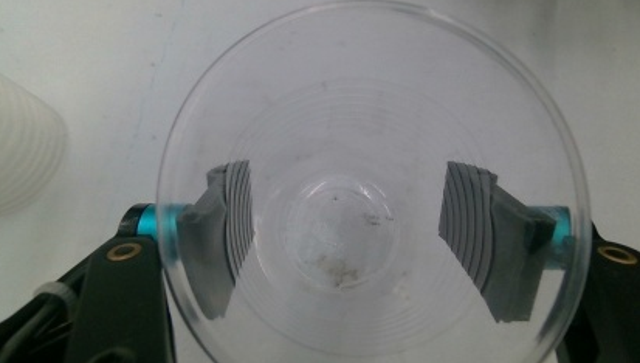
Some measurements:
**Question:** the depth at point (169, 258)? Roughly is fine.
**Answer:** 8 centimetres from the camera.

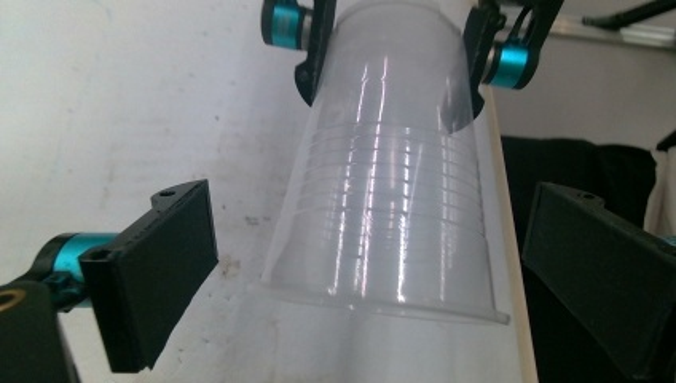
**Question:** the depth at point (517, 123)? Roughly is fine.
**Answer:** 102 centimetres from the camera.

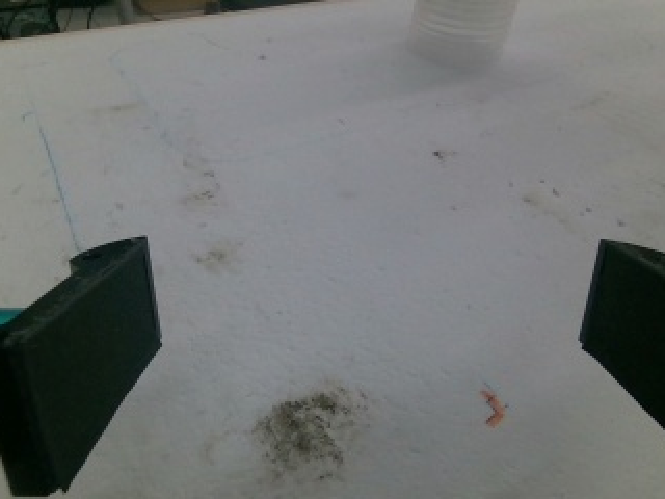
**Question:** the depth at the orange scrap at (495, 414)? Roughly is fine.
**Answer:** 13 centimetres from the camera.

